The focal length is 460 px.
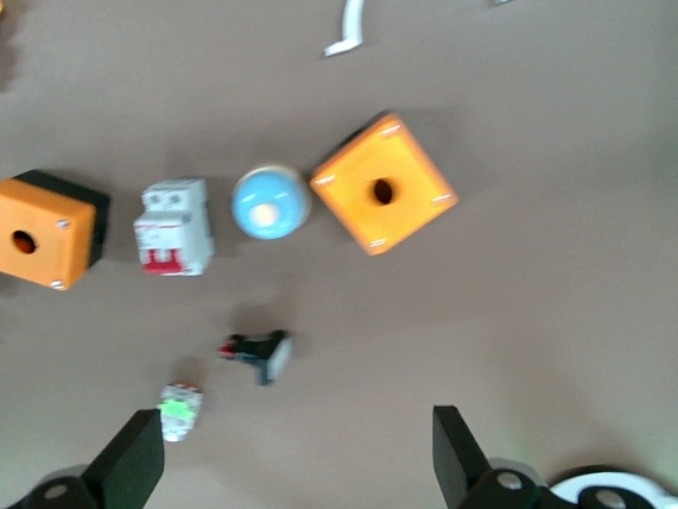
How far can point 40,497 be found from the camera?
0.10m

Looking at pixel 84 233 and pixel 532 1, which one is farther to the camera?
pixel 84 233

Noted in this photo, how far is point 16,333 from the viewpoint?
487 mm

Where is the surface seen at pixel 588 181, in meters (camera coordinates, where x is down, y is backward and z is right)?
(-0.062, -0.393, 0.212)

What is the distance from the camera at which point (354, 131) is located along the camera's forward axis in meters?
0.38

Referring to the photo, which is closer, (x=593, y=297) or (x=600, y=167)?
(x=600, y=167)

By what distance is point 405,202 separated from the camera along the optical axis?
341mm

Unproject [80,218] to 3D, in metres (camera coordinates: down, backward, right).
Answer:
(-0.030, -0.368, -0.212)

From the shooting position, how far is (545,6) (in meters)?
0.34

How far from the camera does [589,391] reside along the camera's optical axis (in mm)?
489

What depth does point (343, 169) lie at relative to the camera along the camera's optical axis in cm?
33.2

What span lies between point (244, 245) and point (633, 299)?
37.2 centimetres

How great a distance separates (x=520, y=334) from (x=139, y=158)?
39.8 centimetres

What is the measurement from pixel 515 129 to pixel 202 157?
0.27 meters

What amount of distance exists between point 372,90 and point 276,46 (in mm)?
83

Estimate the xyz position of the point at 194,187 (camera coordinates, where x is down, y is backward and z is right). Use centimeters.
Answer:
(-5.6, -38.2, -12.2)

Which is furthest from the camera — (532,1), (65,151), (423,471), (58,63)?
(423,471)

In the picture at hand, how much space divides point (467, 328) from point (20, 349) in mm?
481

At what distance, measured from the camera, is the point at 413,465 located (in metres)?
0.55

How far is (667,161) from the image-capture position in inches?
15.10

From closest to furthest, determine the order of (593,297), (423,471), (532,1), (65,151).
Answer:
(532,1)
(65,151)
(593,297)
(423,471)

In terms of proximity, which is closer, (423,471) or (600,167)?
(600,167)

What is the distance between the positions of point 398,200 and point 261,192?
0.11m
